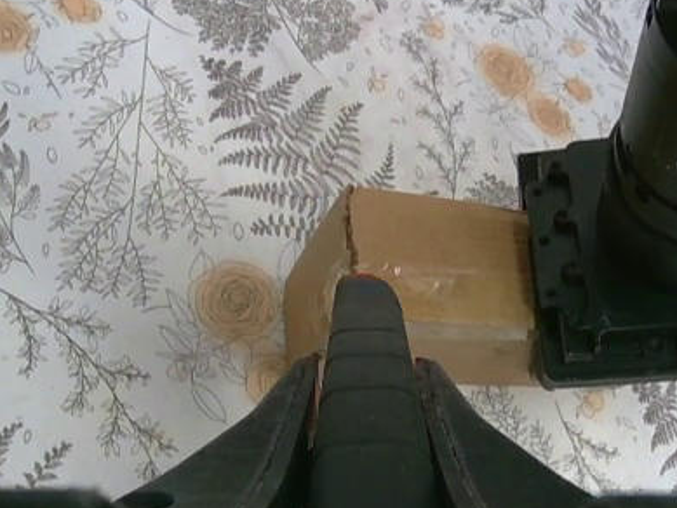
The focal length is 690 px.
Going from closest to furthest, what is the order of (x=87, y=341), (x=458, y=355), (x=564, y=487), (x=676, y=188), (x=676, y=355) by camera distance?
(x=564, y=487)
(x=676, y=188)
(x=676, y=355)
(x=458, y=355)
(x=87, y=341)

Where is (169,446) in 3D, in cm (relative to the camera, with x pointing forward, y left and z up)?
(27.9, 6.9, -7.9)

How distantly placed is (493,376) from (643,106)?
0.570ft

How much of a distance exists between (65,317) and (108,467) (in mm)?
65

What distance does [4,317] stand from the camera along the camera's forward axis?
0.282m

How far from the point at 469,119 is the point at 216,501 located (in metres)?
0.361

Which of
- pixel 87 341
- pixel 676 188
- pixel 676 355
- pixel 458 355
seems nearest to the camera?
pixel 676 188

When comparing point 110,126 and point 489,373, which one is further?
point 110,126

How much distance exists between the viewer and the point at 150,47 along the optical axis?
35.9 centimetres

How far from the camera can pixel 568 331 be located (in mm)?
228

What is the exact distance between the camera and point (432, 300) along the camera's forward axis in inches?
9.24

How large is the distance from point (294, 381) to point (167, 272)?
0.647ft

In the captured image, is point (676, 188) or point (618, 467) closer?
point (676, 188)

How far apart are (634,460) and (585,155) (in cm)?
18.2

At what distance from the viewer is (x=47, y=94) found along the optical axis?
33.1 centimetres

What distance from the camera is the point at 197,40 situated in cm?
37.1

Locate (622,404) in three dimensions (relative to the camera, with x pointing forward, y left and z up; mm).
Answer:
(353, -151, -80)

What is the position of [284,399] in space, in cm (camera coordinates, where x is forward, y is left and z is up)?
(11.5, 0.9, -2.5)

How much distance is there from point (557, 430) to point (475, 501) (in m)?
0.286

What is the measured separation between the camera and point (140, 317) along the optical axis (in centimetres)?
29.8

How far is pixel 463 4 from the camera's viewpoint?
449 mm

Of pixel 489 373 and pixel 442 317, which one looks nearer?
pixel 442 317

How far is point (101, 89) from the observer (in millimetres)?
341
